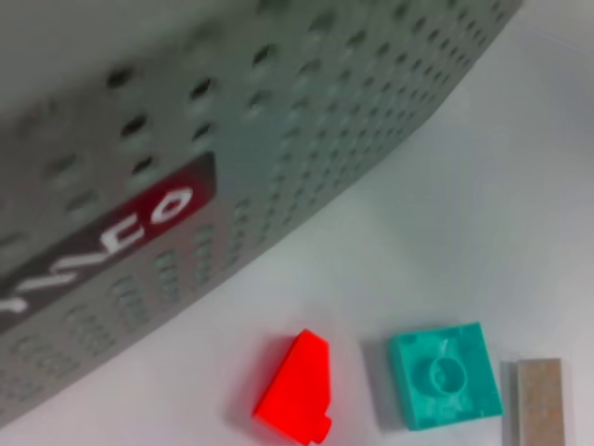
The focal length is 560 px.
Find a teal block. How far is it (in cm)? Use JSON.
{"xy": [442, 371], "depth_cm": 19.6}
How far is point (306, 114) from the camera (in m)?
0.107
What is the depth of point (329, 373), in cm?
19.5
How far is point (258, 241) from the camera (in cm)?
16.7
